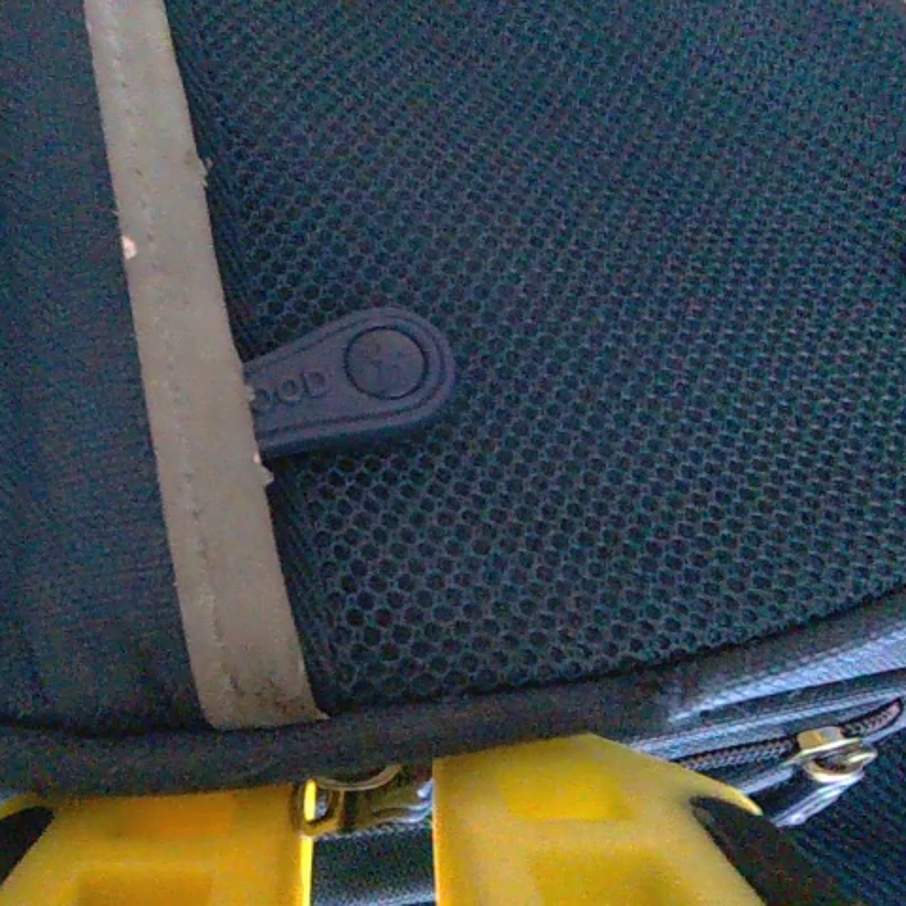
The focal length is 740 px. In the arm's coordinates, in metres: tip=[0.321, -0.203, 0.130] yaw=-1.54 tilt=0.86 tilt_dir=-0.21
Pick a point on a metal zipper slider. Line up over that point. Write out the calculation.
Metal zipper slider: pixel (342, 803)
Spot straight below the gripper: (369, 723)
Offset right in the picture ≈ -0.004 m
Offset up in the picture ≈ -0.009 m
Picture right, in the arm's axes = (cos(yaw), sin(yaw)) = (cos(-1.54), sin(-1.54)) = (0.031, -1.000)
Picture up, in the arm's axes = (-sin(yaw), cos(yaw)) = (1.000, 0.031)
Move = offset right × picture right + offset up × picture up = -0.004 × (0.031, -1.000) + (-0.009) × (1.000, 0.031) = (-0.009, 0.004) m
New position = tip + move = (0.321, -0.203) + (-0.009, 0.004) = (0.312, -0.199) m
Distance to move = √((-0.009)² + 0.004²) = 0.010 m
Lined up to begin with (within 0.02 m)? 0.010 < 0.02, so yes
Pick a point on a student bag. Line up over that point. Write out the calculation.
Student bag: pixel (612, 227)
Spot straight below the gripper: (369, 723)
Offset right in the picture ≈ 0.035 m
Offset up in the picture ≈ 0.069 m
Picture right, in the arm's axes = (cos(yaw), sin(yaw)) = (cos(-1.54), sin(-1.54)) = (0.031, -1.000)
Picture up, in the arm's axes = (-sin(yaw), cos(yaw)) = (1.000, 0.031)
Move = offset right × picture right + offset up × picture up = 0.035 × (0.031, -1.000) + 0.069 × (1.000, 0.031) = (0.070, -0.033) m
New position = tip + move = (0.321, -0.203) + (0.070, -0.033) = (0.391, -0.236) m
Distance to move = √(0.070² + (-0.033)²) = 0.077 m
Lined up to begin with (within 0.02 m)? 0.077 ≥ 0.02, so no
